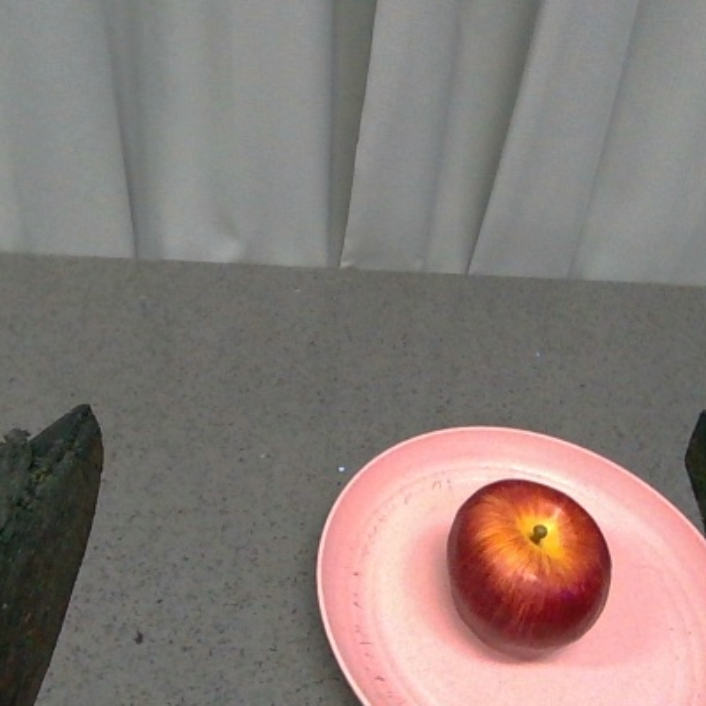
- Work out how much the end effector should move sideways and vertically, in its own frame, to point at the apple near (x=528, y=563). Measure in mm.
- You'd move 88 mm right and 207 mm down.
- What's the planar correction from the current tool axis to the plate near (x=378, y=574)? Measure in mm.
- The gripper should go 21 mm right and 266 mm down.
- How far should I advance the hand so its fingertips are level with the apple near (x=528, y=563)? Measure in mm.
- Looks like 148 mm.
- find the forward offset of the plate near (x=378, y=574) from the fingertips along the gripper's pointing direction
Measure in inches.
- Looks like 7.5 in.
